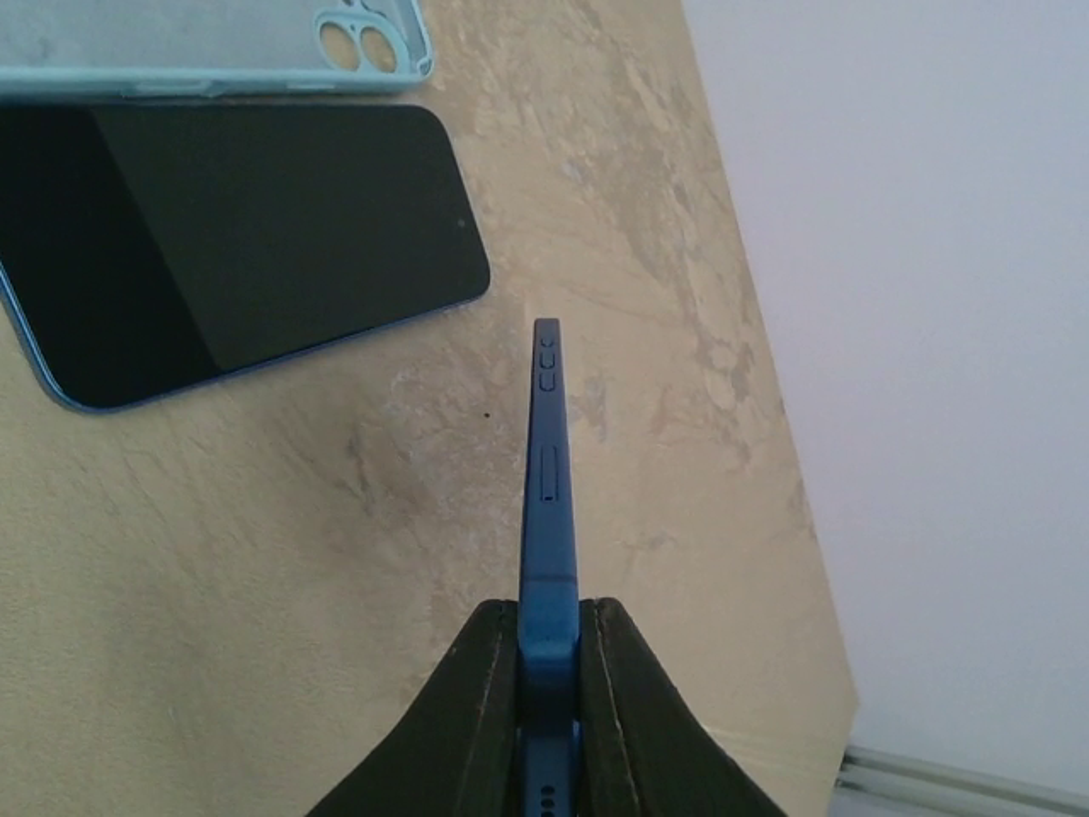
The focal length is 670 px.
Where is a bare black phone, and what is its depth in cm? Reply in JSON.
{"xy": [188, 245], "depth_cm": 16.8}
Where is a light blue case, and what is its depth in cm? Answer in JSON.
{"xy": [62, 46], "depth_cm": 15.5}
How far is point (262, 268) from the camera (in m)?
0.18
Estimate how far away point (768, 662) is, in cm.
43.6
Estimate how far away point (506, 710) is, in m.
0.07
